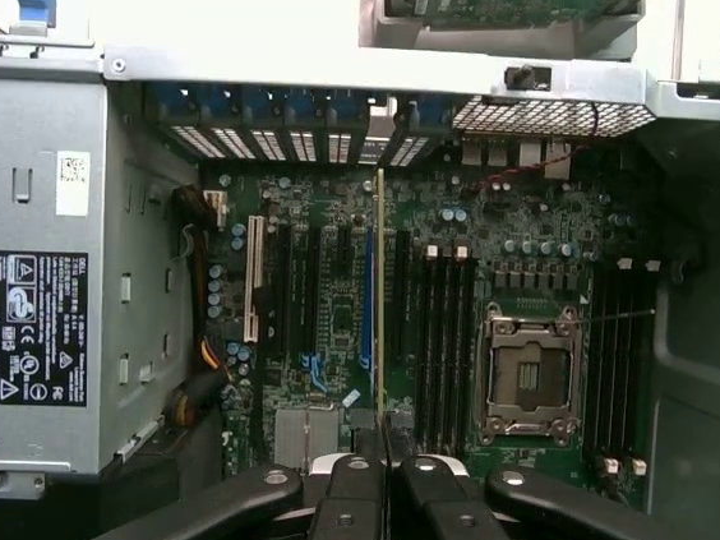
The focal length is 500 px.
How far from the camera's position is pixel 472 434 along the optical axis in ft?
1.191

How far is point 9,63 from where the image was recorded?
195mm

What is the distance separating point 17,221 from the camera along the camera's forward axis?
202 millimetres

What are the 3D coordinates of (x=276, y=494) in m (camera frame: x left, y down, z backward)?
(0.015, 0.041, -0.092)

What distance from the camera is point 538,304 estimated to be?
364 millimetres

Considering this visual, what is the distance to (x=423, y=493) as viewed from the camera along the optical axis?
0.096 metres

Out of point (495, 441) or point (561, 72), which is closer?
point (561, 72)

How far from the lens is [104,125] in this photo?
0.203 metres

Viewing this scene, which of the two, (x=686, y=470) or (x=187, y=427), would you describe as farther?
(x=686, y=470)

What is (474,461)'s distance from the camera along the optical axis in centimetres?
36.4

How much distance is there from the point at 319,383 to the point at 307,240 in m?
0.099

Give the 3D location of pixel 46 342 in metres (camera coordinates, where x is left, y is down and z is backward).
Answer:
(0.130, 0.030, -0.204)

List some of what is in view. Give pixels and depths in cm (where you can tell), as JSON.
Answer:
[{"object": "processor socket", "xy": [530, 370], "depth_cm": 36.2}, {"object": "ram", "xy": [381, 303]}]

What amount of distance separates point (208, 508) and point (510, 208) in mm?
317

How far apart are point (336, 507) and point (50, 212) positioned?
0.180 metres

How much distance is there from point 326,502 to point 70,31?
39.6 centimetres

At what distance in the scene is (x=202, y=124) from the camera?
248 millimetres

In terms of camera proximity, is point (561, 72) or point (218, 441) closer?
point (561, 72)
